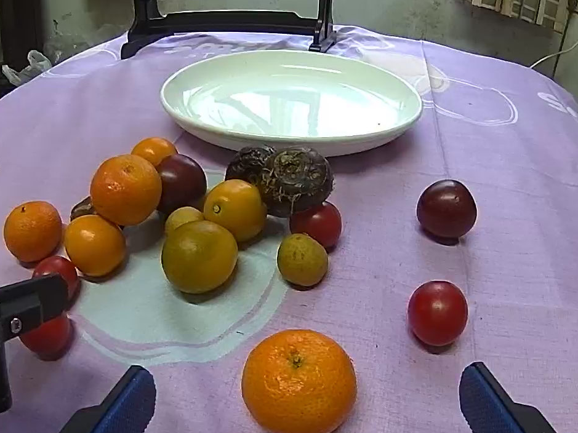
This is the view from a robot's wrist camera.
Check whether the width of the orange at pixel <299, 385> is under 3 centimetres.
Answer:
No
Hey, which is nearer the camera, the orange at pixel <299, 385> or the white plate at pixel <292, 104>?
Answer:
The orange
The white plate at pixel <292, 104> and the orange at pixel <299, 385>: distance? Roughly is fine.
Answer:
32 centimetres
